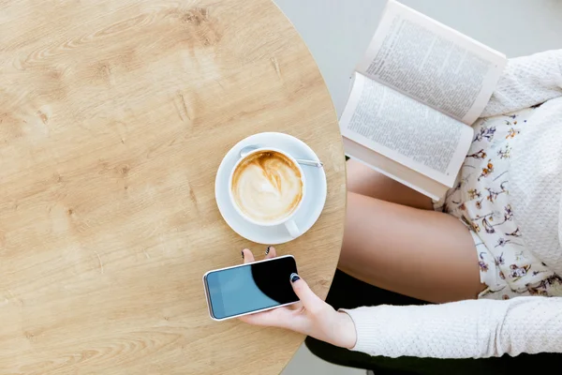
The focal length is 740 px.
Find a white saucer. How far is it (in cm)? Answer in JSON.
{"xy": [306, 205], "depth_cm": 105.2}
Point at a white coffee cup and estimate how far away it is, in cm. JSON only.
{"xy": [285, 218], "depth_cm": 99.5}
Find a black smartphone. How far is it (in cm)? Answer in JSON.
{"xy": [250, 288], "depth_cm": 102.1}
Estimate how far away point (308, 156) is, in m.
1.05
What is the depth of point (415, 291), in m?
1.27
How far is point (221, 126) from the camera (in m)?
1.06
